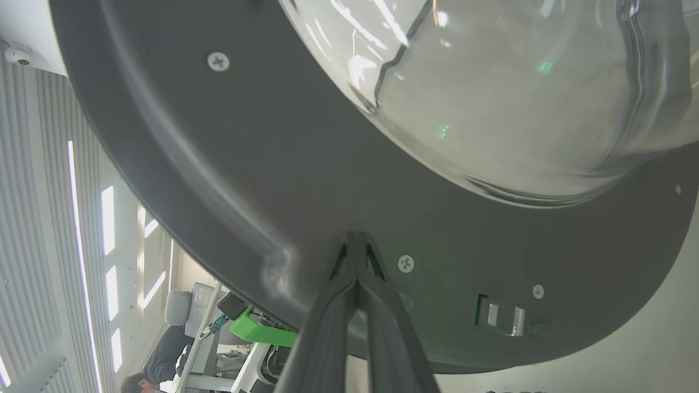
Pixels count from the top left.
(1) Distance between the surface at <622, 367> and the surface at <615, 344> please
Answer in centimeters. Answer in a sentence.
Solution: Measured in 3D, the distance from the surface at <622, 367> to the surface at <615, 344> is 3.2cm.
(2) How much is the distance from the surface at <616, 353> to the surface at <624, 367> in centimeters? Answer in a sentence.
Solution: The surface at <616, 353> and the surface at <624, 367> are 2.0cm apart.
(3) Tell me the distance from the viewpoint to the surface at <624, 367>. Answer in centimeters. Answer in a sentence.
Solution: Seen from the camera, the surface at <624, 367> lies at a depth of 37.6cm.
